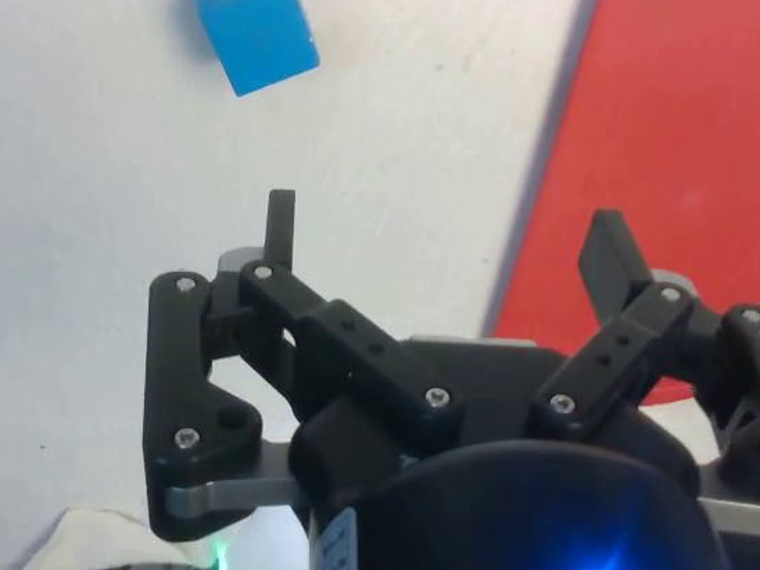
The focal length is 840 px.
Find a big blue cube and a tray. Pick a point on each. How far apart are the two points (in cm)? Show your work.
Big blue cube: pixel (255, 33), depth ≈ 42.8 cm
Tray: pixel (678, 147), depth ≈ 56.5 cm
Offset across the image ≈ 27.2 cm
Depth offset = 56.5 - 42.8 = 13.7 cm
Total distance = √(offset across the image² + depth offset²) = √(27.2² + 13.7²) = 30.5 cm
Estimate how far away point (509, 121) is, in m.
0.539
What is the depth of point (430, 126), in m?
0.535
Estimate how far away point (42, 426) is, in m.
0.685
